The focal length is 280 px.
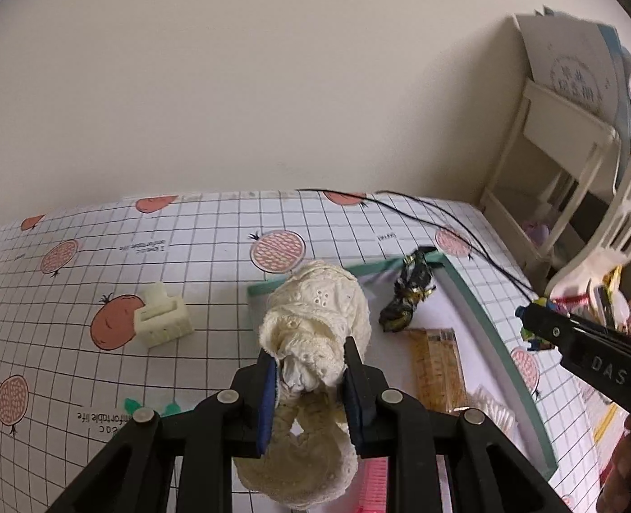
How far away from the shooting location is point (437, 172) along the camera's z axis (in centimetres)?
49.9

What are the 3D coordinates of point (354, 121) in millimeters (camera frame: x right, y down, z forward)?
(64, -223, 414)

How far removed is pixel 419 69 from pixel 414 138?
0.427 ft

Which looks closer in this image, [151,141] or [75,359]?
[75,359]

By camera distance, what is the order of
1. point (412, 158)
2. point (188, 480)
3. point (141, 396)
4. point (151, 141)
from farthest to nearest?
1. point (412, 158)
2. point (151, 141)
3. point (141, 396)
4. point (188, 480)

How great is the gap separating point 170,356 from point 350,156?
0.409 metres

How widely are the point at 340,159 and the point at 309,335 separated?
0.413 meters

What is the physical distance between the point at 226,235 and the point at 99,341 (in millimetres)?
194

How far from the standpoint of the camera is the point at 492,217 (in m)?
0.506

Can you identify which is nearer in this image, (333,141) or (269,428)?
(269,428)

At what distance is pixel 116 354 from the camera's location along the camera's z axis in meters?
0.199

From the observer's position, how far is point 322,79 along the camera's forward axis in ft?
1.168

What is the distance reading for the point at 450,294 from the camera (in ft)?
0.979

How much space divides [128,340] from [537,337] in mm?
339

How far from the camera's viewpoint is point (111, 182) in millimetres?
394

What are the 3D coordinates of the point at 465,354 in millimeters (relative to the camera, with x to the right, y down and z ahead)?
(158, 100, 245)

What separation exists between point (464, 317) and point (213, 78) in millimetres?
460

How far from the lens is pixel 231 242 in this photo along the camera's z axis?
31.9 centimetres

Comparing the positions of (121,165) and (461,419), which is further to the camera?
(121,165)

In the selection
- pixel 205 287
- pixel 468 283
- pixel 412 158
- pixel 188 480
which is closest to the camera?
pixel 188 480

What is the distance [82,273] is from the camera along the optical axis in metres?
0.254

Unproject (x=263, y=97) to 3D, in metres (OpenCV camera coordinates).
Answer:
(-0.075, -0.242, 0.364)

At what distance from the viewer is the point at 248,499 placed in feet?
0.455
